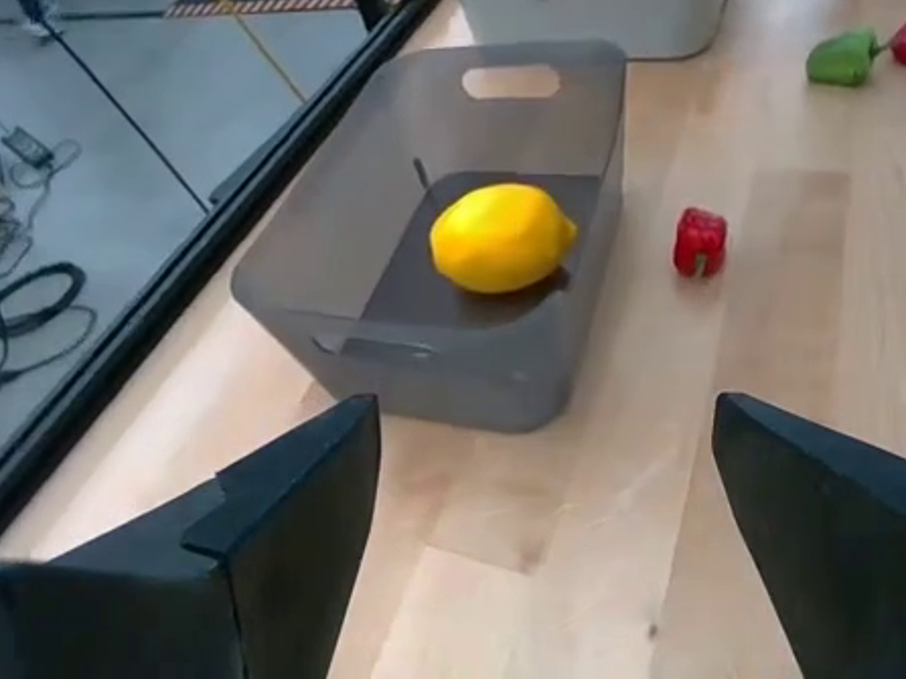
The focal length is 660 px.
Held at the same distance in front of a wrist camera, which would block more of the view, the yellow lemon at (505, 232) or the red pepper at (702, 225)?
=> the yellow lemon
A snug case is made for the yellow lemon and another for the red pepper at (702, 225). Which case should the gripper reach for to store the yellow lemon, the smaller box or the bigger box?
=> the bigger box
If the yellow lemon were pulled directly toward the red pepper at (702, 225), would it move to the right or left in the image?
=> right
If the robot visits the red pepper at (702, 225) first and then the yellow lemon, which way does it travel between them, right or left?
=> left
